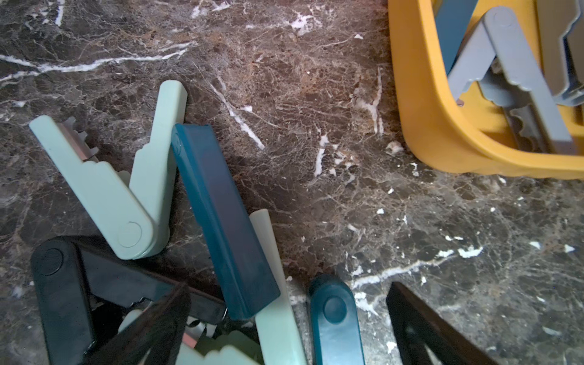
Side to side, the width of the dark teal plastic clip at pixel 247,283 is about 3 centimetres.
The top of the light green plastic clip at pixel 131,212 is 3 centimetres above the work surface.
